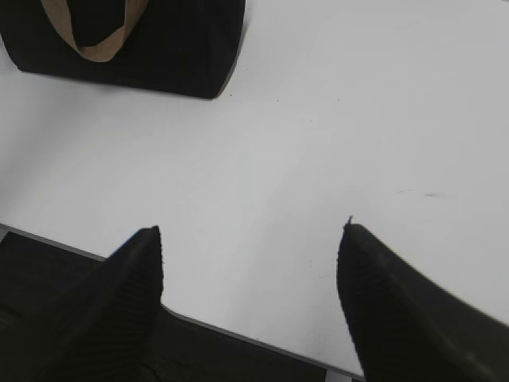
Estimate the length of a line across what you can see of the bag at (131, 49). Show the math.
True size ≈ 27.4 cm
Opposite edges: (5, 49), (238, 49)
Size in pixels = 238 - 5 = 233 px
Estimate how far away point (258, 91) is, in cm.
44.8
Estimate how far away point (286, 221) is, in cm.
35.5
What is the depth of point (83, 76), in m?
0.452
